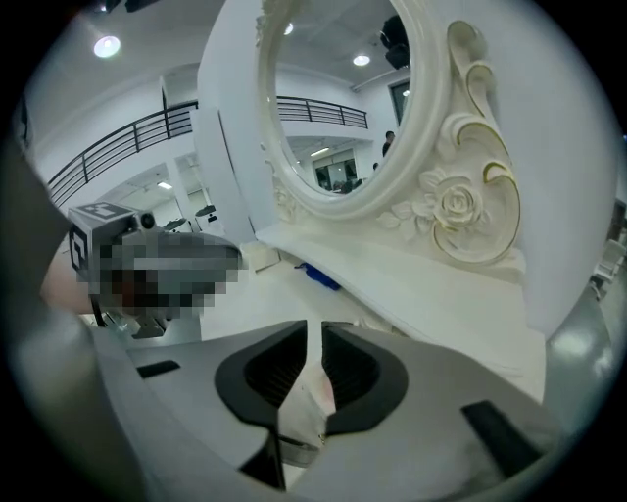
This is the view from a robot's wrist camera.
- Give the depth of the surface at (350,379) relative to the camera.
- about 6.8 cm
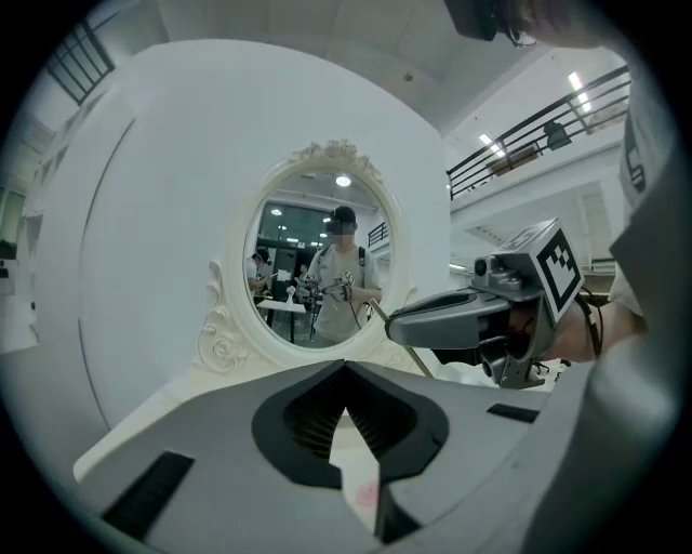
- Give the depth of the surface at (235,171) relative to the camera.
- about 38.0 cm
